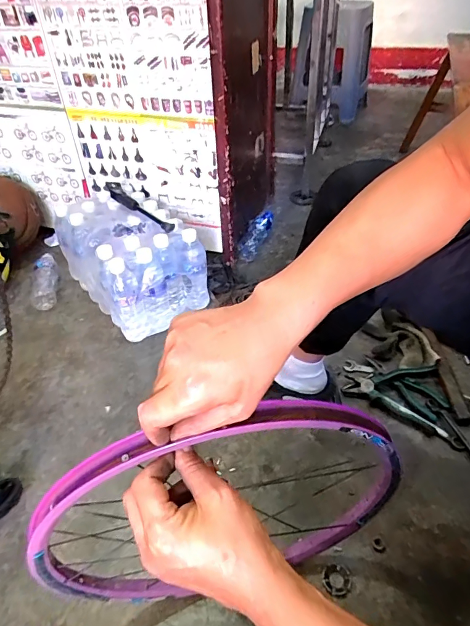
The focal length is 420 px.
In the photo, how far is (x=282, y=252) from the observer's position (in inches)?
50.80

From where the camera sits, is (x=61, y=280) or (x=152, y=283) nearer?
(x=152, y=283)

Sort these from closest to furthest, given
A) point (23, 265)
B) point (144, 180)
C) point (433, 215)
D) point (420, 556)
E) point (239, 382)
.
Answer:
1. point (239, 382)
2. point (433, 215)
3. point (420, 556)
4. point (144, 180)
5. point (23, 265)

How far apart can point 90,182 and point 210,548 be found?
112.1 cm

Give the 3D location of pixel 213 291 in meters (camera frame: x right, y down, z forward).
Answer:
(-0.056, -0.058, 1.108)

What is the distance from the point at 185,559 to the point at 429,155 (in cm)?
37.9

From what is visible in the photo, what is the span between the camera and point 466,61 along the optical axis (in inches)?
53.49

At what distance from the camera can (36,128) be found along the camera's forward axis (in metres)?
1.124

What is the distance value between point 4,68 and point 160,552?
120.2 centimetres

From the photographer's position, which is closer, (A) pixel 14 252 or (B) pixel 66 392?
(B) pixel 66 392

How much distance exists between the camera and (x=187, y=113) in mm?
986

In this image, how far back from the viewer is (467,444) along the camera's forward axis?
0.769 m

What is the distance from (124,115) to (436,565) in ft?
3.663

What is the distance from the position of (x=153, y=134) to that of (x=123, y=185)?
0.576 ft

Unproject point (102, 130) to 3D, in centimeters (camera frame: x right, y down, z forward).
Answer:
(-34.0, -47.0, 107.7)

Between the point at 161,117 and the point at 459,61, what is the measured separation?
103.1 cm

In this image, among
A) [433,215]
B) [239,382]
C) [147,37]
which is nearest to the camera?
[239,382]

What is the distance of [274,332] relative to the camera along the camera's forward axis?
1.039ft

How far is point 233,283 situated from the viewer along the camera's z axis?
1.140 metres

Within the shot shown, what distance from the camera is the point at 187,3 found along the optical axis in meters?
0.831

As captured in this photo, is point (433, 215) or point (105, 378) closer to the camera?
point (433, 215)

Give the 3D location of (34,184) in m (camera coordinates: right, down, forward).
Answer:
(-0.601, -0.385, 1.254)

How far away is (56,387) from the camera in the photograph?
0.908m
